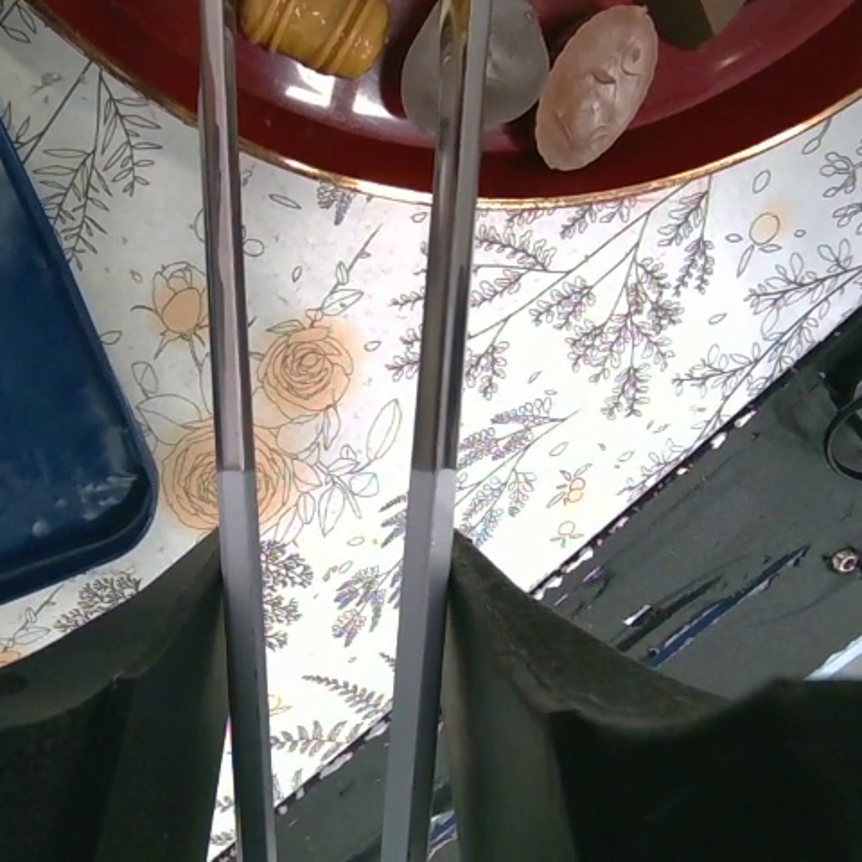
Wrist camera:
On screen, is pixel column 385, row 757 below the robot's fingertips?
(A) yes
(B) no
(A) yes
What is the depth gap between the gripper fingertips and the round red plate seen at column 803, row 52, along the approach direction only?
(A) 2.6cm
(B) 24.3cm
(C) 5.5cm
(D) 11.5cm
(D) 11.5cm
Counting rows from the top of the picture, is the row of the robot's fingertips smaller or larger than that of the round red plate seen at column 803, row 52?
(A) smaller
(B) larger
(B) larger
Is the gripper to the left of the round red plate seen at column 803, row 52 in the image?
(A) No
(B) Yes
(B) Yes
